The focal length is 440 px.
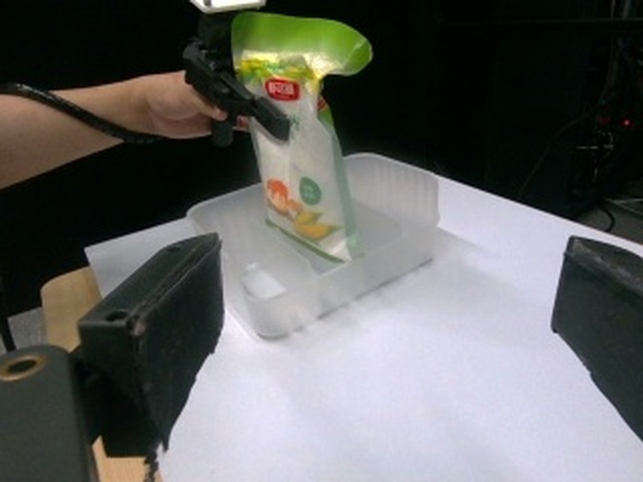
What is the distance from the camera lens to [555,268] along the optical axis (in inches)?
17.26

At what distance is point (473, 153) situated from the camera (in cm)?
163.5

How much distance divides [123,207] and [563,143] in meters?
1.574

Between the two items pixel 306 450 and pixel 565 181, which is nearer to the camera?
pixel 306 450

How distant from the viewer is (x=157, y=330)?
7.0 centimetres

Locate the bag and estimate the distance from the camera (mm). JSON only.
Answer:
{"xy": [308, 151], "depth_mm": 358}

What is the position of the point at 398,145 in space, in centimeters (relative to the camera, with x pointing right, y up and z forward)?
(30.9, 37.9, 172.2)

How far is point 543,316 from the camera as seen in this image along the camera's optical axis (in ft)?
1.244

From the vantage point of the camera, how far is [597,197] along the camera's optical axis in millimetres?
1861

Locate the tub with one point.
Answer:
(392,215)

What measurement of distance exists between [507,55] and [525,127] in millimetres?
270

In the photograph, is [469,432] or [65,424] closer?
[65,424]

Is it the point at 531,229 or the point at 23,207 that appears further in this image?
the point at 23,207

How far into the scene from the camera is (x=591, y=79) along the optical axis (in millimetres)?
1631

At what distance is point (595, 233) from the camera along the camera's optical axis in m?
0.487

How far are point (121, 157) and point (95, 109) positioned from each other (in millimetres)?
974

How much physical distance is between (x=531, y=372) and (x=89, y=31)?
1.277 metres

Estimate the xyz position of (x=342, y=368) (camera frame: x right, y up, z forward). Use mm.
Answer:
(18, -104, 355)

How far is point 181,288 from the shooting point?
78 millimetres
